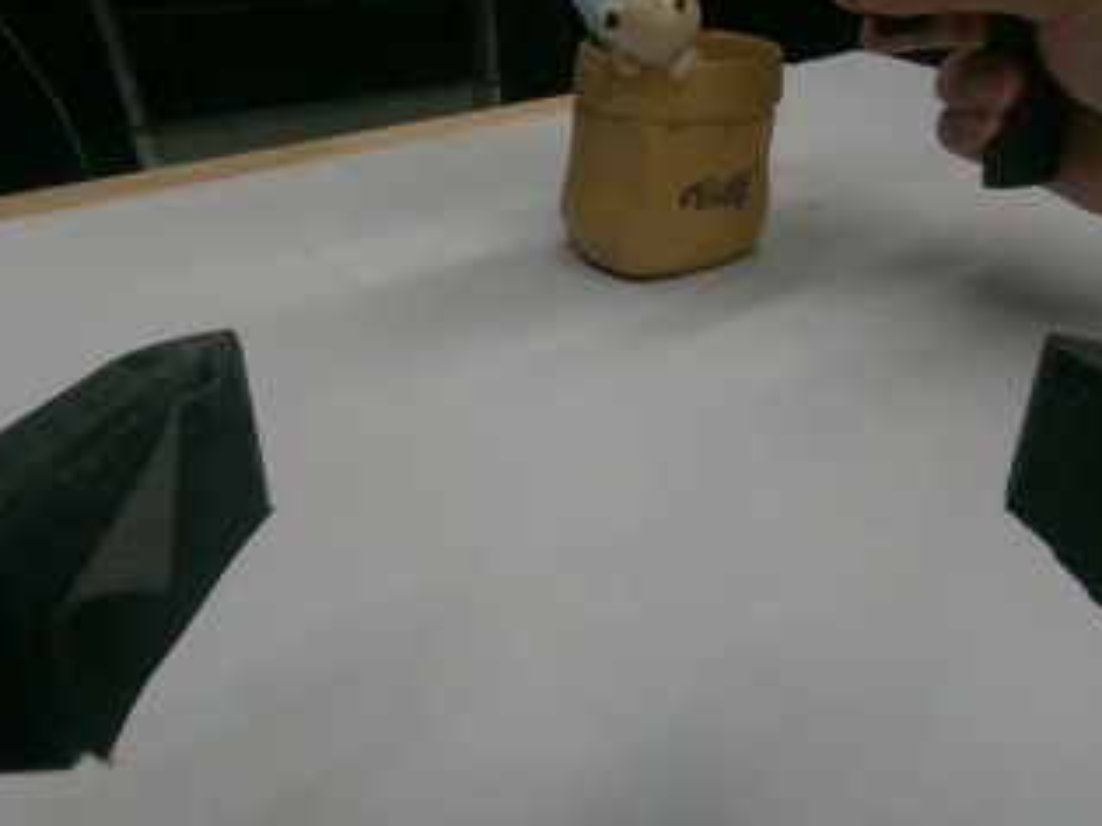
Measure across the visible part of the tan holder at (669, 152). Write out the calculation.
Actual size: about 7.6 cm
Edges: (570, 143), (768, 165)
Apparent size = sqrt((768 - 570)^2 + (165 - 143)^2) = 199 px
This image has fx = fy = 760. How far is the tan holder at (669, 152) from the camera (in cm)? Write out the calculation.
Depth = focal length * actual size / apparent size = 760 * 7.6 / 199 = 29.0 cm
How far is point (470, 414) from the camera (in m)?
0.225
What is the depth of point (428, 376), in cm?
24.1
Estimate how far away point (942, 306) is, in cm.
28.6
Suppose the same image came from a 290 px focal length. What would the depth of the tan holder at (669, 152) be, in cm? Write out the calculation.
Depth = focal length * actual size / apparent size = 290 * 7.6 / 199 = 11.1 cm
